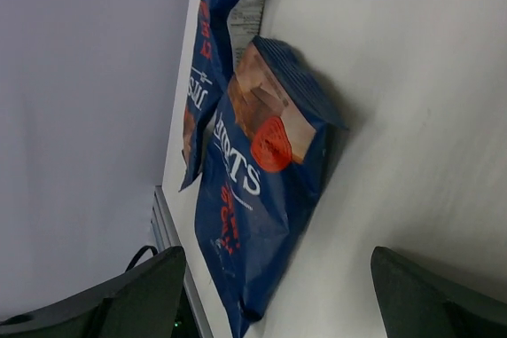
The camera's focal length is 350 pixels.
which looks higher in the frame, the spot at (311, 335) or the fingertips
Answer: the fingertips
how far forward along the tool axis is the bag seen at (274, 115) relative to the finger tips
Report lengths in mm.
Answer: 65mm
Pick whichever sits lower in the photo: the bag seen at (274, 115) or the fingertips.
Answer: the fingertips
